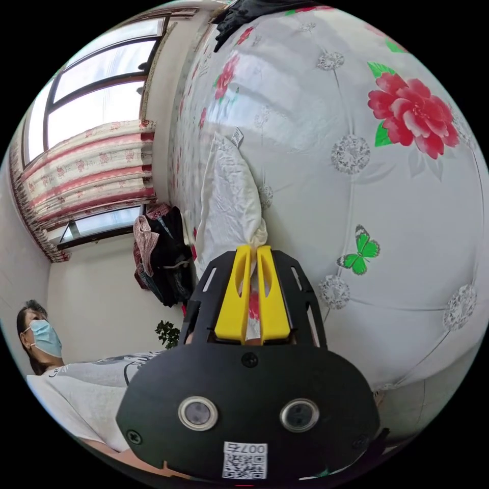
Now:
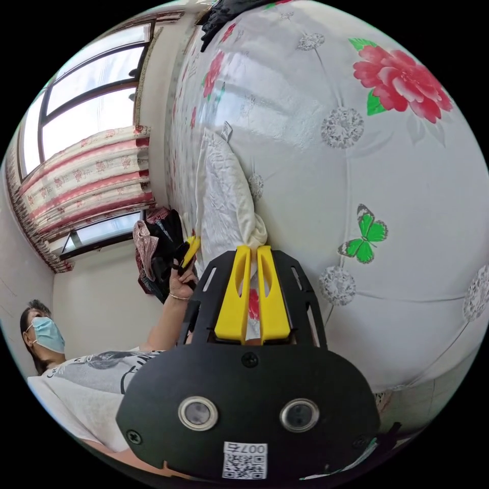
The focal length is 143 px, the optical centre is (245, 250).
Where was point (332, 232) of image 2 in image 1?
[333, 246]
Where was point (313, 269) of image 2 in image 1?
[313, 275]
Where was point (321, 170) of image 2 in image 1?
[327, 191]
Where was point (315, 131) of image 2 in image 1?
[326, 153]
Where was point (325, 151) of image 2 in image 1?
[333, 174]
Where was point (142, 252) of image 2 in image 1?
[142, 248]
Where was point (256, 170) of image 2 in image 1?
[267, 181]
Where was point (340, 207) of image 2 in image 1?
[341, 225]
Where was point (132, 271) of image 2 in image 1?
[128, 265]
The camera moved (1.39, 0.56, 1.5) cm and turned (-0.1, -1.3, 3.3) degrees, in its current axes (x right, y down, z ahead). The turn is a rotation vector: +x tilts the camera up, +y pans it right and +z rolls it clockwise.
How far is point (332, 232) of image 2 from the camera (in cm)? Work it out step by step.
In image 1: (333, 246)
Lens distortion: too large to triangulate
Estimated depth ≈ 10.1 cm
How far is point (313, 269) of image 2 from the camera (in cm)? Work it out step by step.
In image 1: (313, 275)
Lens distortion: too large to triangulate
Estimated depth ≈ 12.5 cm
